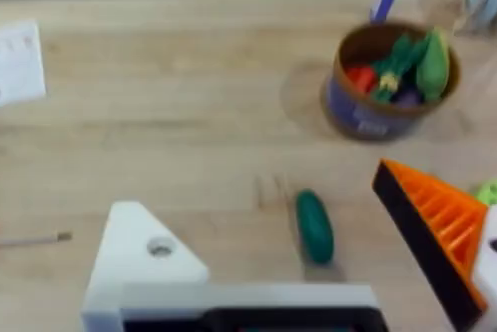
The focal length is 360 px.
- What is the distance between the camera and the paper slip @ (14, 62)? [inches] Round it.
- Maybe 23 inches.
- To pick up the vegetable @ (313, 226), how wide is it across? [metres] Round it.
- 0.04 metres or so.
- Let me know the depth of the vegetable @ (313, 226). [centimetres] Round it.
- Estimated at 40 centimetres.
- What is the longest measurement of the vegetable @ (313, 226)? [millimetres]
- My estimate is 85 millimetres.
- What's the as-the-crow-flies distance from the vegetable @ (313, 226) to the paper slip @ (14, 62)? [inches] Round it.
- Approximately 20 inches.
